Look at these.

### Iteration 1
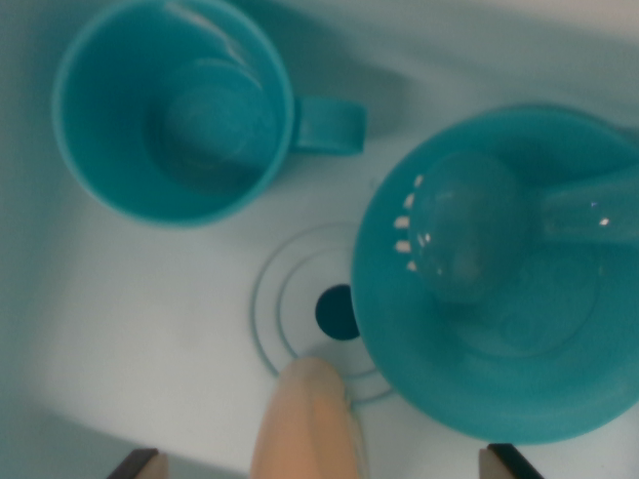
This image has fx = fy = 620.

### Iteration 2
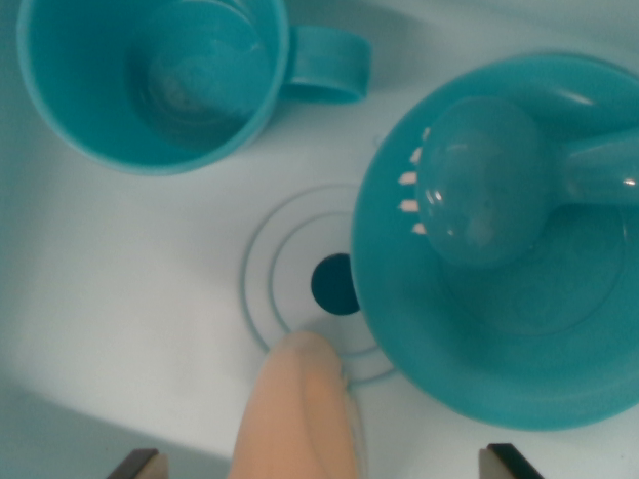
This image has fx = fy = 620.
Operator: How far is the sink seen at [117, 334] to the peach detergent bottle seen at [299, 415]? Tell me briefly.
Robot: I'd say 3.0 in.
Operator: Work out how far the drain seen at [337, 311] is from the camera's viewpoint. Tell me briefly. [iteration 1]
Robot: It's 7.9 in away.
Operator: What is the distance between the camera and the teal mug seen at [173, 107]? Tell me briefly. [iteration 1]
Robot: The depth is 7.6 in.
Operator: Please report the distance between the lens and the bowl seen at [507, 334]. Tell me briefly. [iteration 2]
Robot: About 6.7 in.
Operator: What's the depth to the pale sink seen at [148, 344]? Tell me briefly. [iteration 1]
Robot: It's about 7.9 in away.
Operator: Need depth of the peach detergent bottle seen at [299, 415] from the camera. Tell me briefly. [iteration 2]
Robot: The peach detergent bottle seen at [299, 415] sits about 5.1 in away.
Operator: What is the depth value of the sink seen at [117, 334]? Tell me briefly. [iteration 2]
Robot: The camera is 7.3 in from the sink seen at [117, 334].
